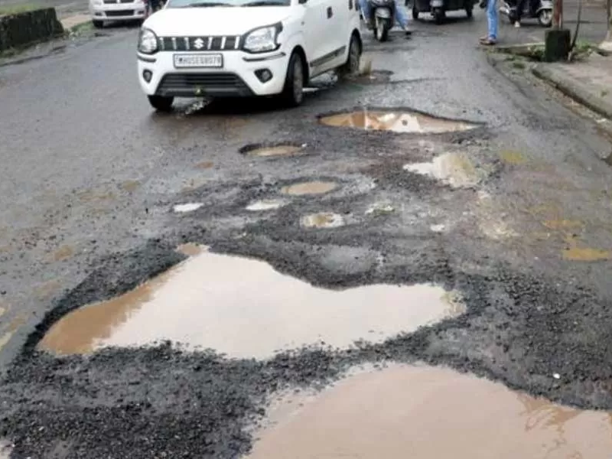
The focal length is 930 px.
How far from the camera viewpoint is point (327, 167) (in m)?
7.77

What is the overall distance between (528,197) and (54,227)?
337cm

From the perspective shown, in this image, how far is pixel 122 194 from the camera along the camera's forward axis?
726cm

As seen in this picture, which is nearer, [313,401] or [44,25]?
[313,401]

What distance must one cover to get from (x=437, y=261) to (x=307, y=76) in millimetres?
6648

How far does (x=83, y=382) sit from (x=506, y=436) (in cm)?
182

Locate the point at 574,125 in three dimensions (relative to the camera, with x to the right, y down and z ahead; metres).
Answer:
(2.75, -1.07, 9.49)

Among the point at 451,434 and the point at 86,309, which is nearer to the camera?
the point at 451,434

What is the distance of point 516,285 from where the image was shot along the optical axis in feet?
16.3

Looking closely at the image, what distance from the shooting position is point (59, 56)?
765 inches

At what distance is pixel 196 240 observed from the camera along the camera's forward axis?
235 inches

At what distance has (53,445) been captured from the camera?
353 centimetres

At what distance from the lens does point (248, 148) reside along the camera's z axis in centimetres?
874

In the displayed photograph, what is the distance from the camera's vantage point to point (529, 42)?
58.6 ft

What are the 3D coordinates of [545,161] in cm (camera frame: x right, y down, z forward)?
(201, -57, 779)

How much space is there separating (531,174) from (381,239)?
6.95 ft

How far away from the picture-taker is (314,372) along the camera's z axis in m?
4.06

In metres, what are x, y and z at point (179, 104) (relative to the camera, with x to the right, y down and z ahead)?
(-1.62, -1.60, 11.89)

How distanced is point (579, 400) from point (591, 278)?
4.77 feet

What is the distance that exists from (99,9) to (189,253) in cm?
2296

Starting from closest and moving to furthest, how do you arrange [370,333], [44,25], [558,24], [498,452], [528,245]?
[498,452] < [370,333] < [528,245] < [558,24] < [44,25]

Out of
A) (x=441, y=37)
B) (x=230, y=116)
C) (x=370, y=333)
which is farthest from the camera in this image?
(x=441, y=37)

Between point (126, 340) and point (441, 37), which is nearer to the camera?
point (126, 340)
